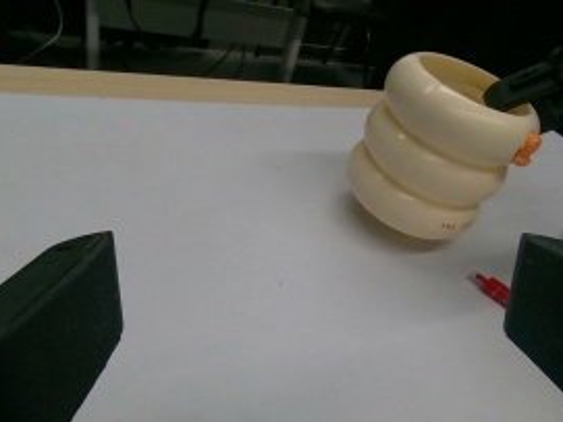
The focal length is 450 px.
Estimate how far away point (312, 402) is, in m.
0.220
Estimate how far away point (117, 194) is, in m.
0.296
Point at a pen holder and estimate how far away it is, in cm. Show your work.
Position in the image: (435, 150)
Edge pixels: (368, 114), (501, 181)
Size in the image = sqrt((501 - 368)**2 + (181 - 114)**2) = 149 px
True size ~ 9.9 cm
Depth = focal length * true size / size in the image = 450 * 9.9 / 149 = 29.9 cm
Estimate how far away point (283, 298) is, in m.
0.266
